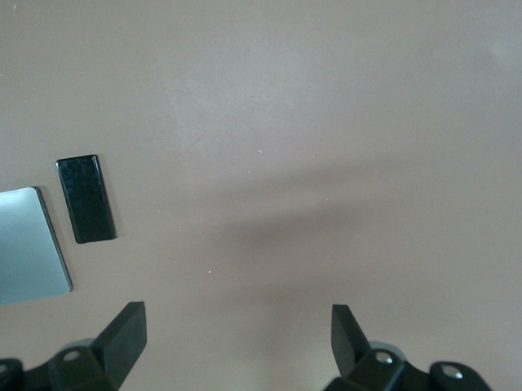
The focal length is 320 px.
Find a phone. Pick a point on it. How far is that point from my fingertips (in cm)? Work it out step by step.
Where the fingertips would meet: pixel (242, 311), depth: about 16.4 cm
Phone: pixel (86, 198), depth: about 56.9 cm
Ahead = object depth - fingertip depth = 56.9 - 16.4 = 40.5 cm
Right of the fingertips: about -31.1 cm
Down from the fingertips: about -5.7 cm
Total distance = sqrt(ahead^2 + right^2 + down^2) = sqrt(40.5^2 + (-31.1)^2 + (-5.7)^2) = 51.4 cm
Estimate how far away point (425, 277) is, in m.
0.60
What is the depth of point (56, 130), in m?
0.55
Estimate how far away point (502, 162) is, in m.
0.56
